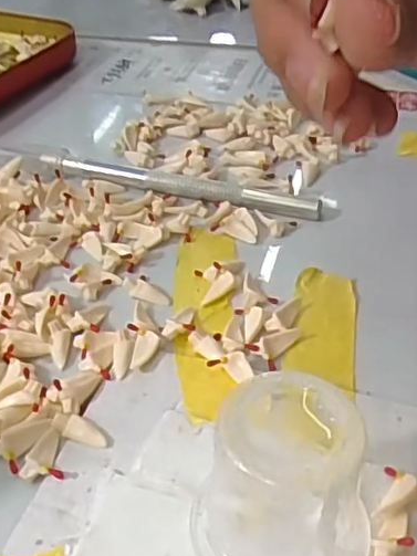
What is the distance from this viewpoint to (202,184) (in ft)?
0.828

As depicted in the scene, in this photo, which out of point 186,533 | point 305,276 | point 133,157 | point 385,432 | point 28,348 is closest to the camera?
point 186,533

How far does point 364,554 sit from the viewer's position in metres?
0.135

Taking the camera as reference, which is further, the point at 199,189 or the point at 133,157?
the point at 133,157

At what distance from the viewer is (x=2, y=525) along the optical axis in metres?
0.148

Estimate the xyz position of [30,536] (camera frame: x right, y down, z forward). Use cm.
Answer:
(-4.0, 5.8, 14.4)

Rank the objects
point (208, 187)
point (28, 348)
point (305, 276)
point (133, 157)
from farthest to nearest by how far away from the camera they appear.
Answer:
1. point (133, 157)
2. point (208, 187)
3. point (305, 276)
4. point (28, 348)

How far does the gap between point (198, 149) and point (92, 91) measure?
0.098 metres

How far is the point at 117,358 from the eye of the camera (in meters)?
0.185

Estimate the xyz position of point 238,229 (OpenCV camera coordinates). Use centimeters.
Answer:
(1.1, -1.7, 23.6)

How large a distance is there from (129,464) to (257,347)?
0.052 metres

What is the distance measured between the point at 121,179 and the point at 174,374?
10.8cm

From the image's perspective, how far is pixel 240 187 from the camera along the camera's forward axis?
254 mm

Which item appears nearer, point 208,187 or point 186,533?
point 186,533

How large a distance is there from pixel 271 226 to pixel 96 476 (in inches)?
4.53

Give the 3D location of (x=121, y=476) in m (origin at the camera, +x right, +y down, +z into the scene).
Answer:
(-0.021, 0.047, 0.153)

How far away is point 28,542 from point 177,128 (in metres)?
0.202

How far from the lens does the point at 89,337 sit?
19.1 cm

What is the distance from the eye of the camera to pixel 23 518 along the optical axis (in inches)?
5.83

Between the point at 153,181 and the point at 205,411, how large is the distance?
0.116m

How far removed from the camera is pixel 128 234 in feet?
0.776

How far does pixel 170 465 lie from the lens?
15.4 cm

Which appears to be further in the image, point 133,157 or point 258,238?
point 133,157
